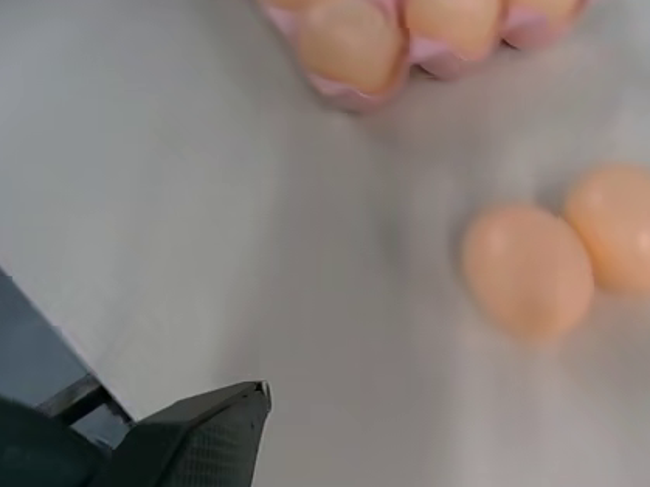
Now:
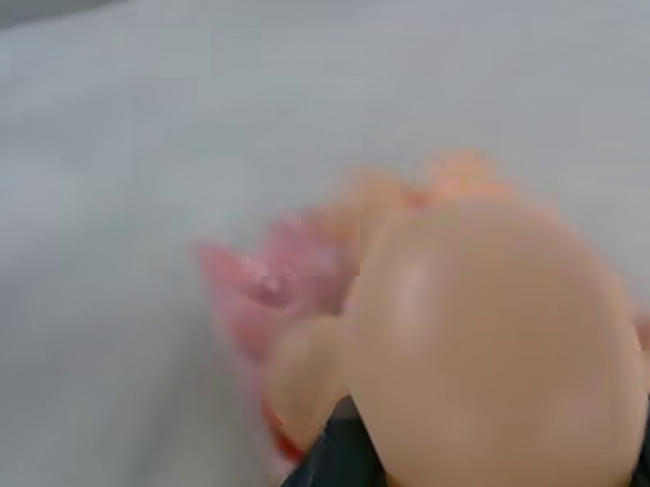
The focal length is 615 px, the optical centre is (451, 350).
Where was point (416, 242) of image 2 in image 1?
moved
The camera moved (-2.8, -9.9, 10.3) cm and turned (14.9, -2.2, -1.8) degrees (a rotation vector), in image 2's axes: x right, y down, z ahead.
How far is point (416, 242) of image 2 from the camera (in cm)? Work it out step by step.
In image 1: it moved, so can't triangulate
Estimated depth: about 7.4 cm
